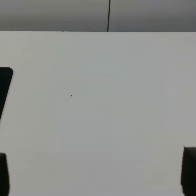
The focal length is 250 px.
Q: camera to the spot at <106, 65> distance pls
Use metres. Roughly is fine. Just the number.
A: 0.56
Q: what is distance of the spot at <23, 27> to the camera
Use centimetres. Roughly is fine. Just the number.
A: 68
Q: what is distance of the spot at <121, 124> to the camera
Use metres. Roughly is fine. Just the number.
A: 0.45
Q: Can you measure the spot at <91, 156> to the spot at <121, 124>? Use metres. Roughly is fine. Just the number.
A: 0.08
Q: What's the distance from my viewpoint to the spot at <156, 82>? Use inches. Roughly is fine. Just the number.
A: 21
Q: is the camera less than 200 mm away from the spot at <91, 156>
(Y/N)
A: N
